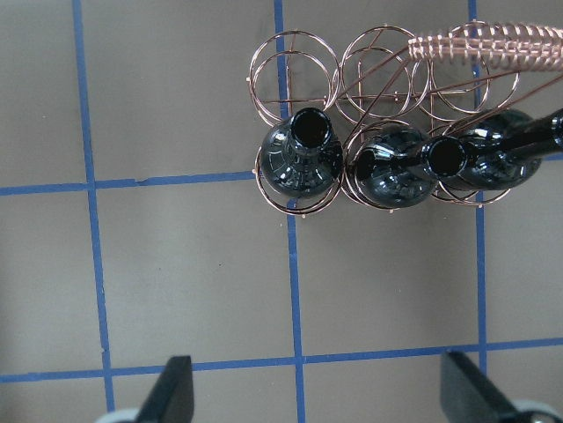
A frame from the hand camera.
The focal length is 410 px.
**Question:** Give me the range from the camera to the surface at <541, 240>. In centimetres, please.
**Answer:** About 51.8 cm.

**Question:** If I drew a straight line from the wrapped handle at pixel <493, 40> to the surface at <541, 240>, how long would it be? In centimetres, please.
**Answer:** About 42.7 cm.

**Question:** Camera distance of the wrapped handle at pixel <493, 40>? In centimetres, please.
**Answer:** About 17.9 cm.

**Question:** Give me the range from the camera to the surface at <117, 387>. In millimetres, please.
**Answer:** About 521 mm.

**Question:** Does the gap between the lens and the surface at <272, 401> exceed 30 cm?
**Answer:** Yes.

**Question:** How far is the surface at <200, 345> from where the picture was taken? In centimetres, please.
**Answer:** About 52.0 cm.

